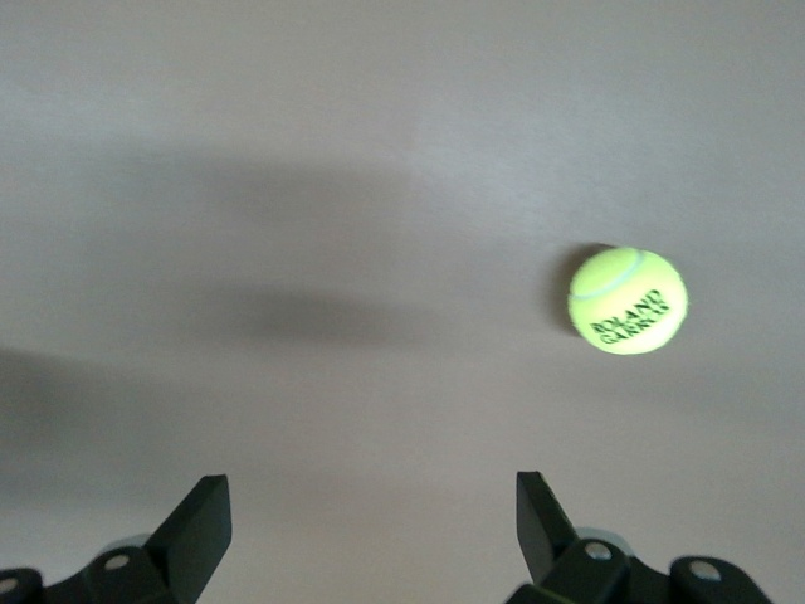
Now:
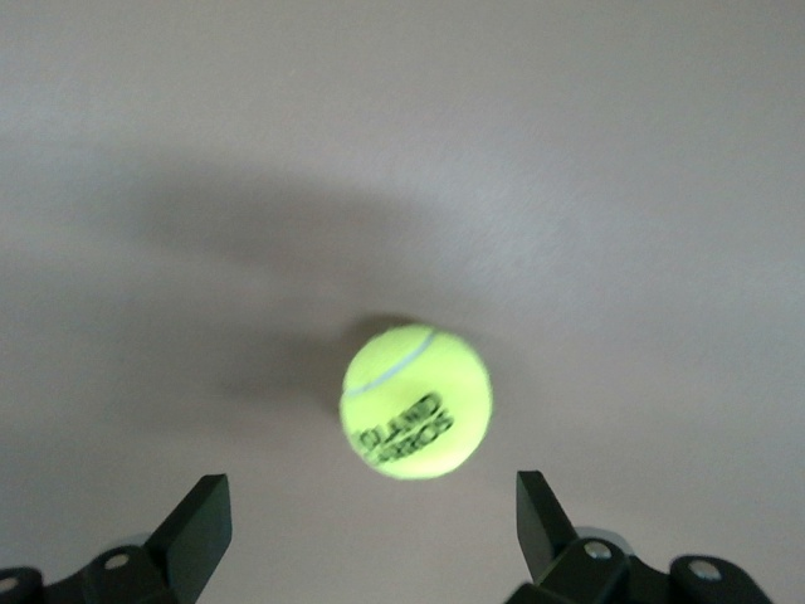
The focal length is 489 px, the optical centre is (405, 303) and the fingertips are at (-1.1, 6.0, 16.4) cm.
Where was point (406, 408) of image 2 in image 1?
[637, 301]
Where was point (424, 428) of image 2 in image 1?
[651, 314]
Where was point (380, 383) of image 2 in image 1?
[613, 286]
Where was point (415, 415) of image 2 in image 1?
[644, 306]
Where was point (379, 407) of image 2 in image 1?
[615, 302]
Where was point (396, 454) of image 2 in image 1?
[632, 333]
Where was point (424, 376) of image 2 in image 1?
[646, 279]
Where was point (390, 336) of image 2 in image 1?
[609, 255]
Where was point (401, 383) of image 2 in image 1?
[631, 284]
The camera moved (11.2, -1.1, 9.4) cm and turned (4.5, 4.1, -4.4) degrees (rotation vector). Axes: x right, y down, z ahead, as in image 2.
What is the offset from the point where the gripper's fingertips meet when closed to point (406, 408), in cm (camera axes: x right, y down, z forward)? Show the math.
Match in image 1: (637, 301)
Lens distortion: small
With the camera's turn undone = (637, 301) rotated by (-4.5, -4.1, 4.4) degrees = (594, 355)
Parallax in x = 594 - 406 = 188 px
Pixels from centre = 594 - 405 = 189 px
Depth = (focal length · move right - pixels from centre · move ahead) / parallax = (489 · 11.2 - 189 · 9.4) / 188 = (5476.8 - 1776.6) / 188 = 3700.2 / 188 = 19.7 cm
Right of the camera = (x - centre x) · depth / focal length = (406 - 405) · 19.7 / 489 = 0.0 cm
Down from the camera = (y - centre y) · depth / focal length = (408 - 303) · 19.7 / 489 = 4.2 cm
Offset = (right, down, depth) - fingertips = (0.0, 4.2, 19.7) - (-1.1, 6.0, 16.4) = (1.1, -1.8, 3.3) cm
Between the fingers? no
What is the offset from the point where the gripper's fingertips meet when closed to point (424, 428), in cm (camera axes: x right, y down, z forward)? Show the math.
Match in image 1: (651, 314)
Lens distortion: small
With the camera's turn undone = (651, 314) rotated by (-4.5, -4.1, 4.4) degrees = (607, 369)
Parallax in x = 607 - 424 = 183 px
Pixels from centre = 607 - 405 = 202 px
Depth = (focal length · move right - pixels from centre · move ahead) / parallax = (489 · 11.2 - 202 · 9.4) / 183 = (5476.8 - 1898.8) / 183 = 3578 / 183 = 19.6 cm
Right of the camera = (x - centre x) · depth / focal length = (424 - 405) · 19.6 / 489 = 0.8 cm
Down from the camera = (y - centre y) · depth / focal length = (428 - 303) · 19.6 / 489 = 5.0 cm
Offset = (right, down, depth) - fingertips = (0.8, 5.0, 19.6) - (-1.1, 6.0, 16.4) = (1.9, -1.0, 3.2) cm
Between the fingers? no
